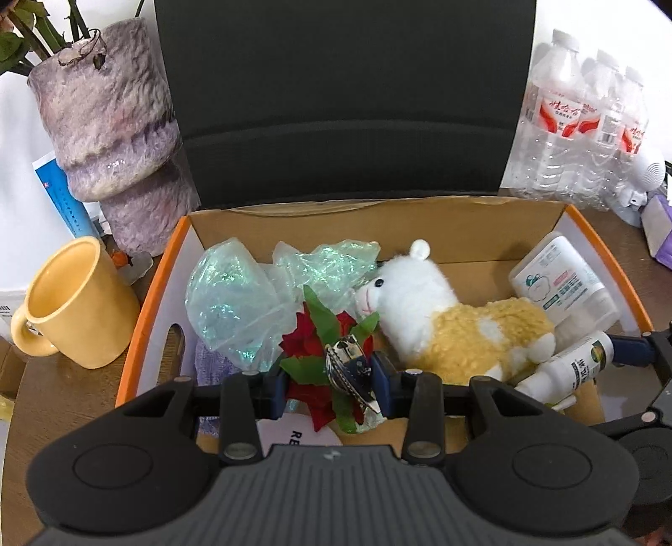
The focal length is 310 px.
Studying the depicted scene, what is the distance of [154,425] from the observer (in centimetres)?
6.2

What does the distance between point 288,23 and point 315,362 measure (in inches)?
7.52

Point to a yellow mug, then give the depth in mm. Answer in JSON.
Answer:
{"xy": [72, 302], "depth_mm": 167}

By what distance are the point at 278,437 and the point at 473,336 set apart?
113 millimetres

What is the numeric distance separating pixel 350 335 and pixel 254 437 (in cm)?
8.4

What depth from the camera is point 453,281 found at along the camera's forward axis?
25.6 cm

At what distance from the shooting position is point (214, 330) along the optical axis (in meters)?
0.165

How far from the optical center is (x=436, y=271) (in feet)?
0.663

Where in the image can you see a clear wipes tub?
[563,285]

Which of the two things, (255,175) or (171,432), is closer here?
(171,432)

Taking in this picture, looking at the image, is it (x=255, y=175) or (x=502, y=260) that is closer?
(x=255, y=175)

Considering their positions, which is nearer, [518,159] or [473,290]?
[473,290]

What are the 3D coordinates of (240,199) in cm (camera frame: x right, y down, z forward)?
(-7.4, -6.6, 23.4)

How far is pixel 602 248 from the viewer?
0.180 meters

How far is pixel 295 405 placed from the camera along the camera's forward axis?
0.146m

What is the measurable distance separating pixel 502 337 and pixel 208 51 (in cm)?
24.9

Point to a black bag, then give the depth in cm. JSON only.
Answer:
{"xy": [336, 96], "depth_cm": 17.9}

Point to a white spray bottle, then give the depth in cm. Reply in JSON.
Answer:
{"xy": [576, 361], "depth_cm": 14.4}

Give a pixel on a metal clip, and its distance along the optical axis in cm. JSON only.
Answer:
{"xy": [332, 357], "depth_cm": 13.4}

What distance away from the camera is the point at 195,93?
0.167 m

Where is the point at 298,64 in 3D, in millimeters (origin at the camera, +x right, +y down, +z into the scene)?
(-22, -136, 161)

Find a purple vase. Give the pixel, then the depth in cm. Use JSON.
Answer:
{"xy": [114, 125], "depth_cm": 18.1}

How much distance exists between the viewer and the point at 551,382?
0.144 m
